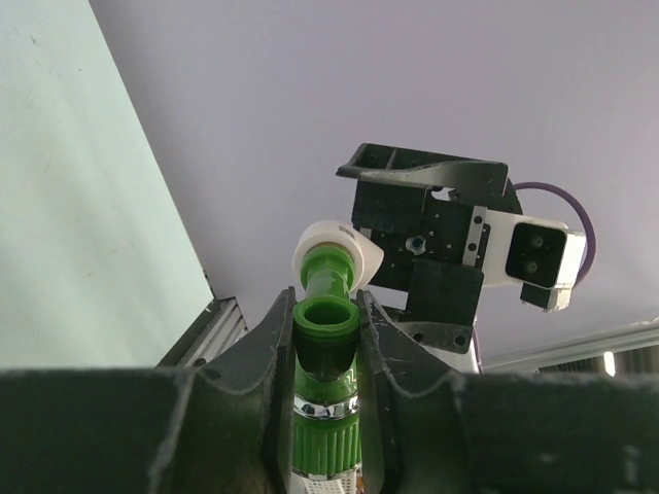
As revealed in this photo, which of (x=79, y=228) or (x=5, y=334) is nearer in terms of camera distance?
(x=5, y=334)

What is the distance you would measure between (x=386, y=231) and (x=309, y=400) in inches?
7.06

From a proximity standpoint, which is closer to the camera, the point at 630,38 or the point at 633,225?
the point at 630,38

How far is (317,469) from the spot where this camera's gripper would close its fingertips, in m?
0.06

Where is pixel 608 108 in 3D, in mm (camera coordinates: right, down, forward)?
(492, -253, 712)

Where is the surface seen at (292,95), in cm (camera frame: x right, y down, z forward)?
(-7.5, -29.0, 75.1)

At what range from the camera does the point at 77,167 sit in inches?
21.25

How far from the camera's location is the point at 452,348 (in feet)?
0.96

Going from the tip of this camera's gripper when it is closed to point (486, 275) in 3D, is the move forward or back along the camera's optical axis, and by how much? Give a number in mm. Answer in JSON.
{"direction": "forward", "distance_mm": 151}

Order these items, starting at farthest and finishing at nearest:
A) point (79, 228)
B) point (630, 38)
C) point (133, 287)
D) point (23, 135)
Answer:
point (630, 38) > point (133, 287) > point (79, 228) > point (23, 135)

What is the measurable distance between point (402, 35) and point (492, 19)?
0.15 m

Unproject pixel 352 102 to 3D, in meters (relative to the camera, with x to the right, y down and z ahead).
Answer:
(0.037, -0.274, 0.746)

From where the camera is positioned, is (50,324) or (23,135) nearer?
(50,324)

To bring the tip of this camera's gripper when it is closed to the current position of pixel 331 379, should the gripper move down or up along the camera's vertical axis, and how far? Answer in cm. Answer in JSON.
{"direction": "down", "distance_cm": 2.5}

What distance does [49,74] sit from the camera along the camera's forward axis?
1.750ft

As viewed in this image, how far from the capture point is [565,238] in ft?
0.89

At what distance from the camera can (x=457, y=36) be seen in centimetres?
69.6

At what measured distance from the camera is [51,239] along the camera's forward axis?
0.47 m

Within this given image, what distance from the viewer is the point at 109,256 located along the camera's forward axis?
55.4 centimetres

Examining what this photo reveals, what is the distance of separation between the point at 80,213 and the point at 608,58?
0.87 m

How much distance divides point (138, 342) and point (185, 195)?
0.36m

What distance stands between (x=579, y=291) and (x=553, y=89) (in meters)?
0.41

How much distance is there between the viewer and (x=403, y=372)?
83 mm

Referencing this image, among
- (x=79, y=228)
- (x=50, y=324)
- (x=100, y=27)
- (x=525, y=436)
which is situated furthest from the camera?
(x=100, y=27)

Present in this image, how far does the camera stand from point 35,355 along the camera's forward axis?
411 millimetres

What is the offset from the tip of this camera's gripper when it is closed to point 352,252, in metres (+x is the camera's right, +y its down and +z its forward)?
(0.012, -0.016, 0.061)

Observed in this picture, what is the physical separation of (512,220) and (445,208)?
49mm
